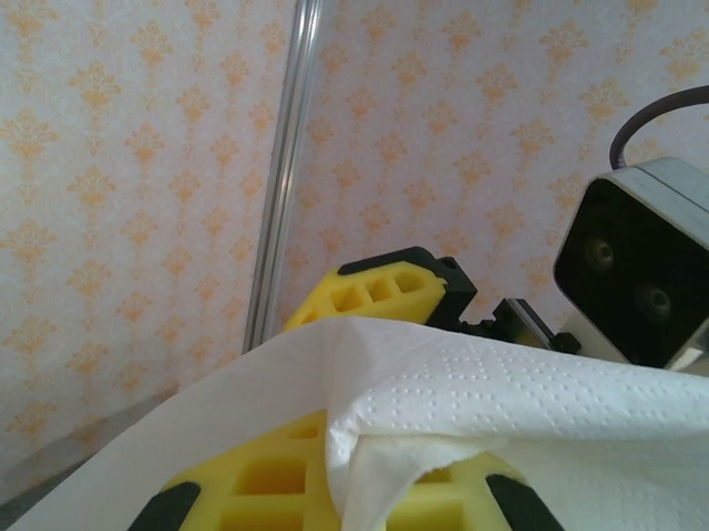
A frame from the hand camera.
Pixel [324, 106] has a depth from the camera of 77.0 cm.
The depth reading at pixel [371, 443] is 6.2 cm.
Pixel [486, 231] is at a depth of 67.3 cm.
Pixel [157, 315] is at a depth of 70.3 cm.
